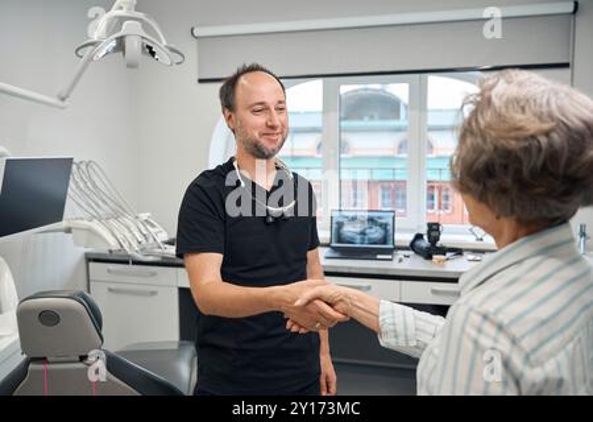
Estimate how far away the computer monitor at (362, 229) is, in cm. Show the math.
Opposite edges: (330, 228), (395, 229)
True size ≈ 36.4 cm
Size in the image = √((395 - 330)² + (229 - 228)²) = 65 px
Focal length ≈ 520 px
Distance = focal length · true size / size in the image = 520 · 36.4 / 65 = 291.2 cm
